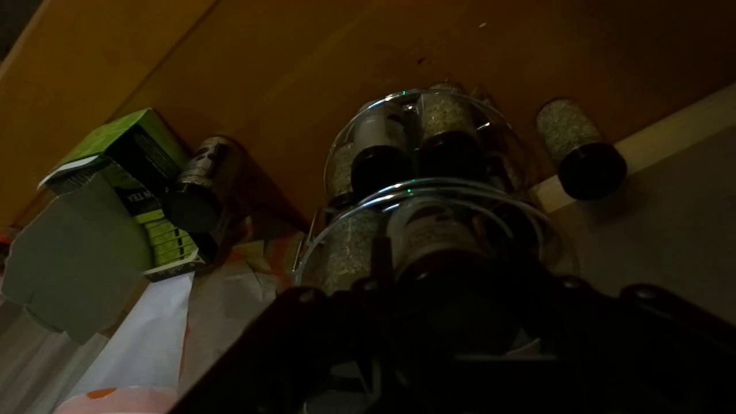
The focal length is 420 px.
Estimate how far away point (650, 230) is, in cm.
32.1
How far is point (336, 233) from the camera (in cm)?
25.3
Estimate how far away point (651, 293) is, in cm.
11.7
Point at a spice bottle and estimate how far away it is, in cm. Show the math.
Pixel: (589, 161)
Opposite edges: (556, 167), (599, 131)
Apparent size = sqrt((599 - 556)^2 + (167 - 131)^2) = 56 px
Physical size: about 3.9 cm
Depth = focal length * physical size / apparent size = 420 * 3.9 / 56 = 29.2 cm
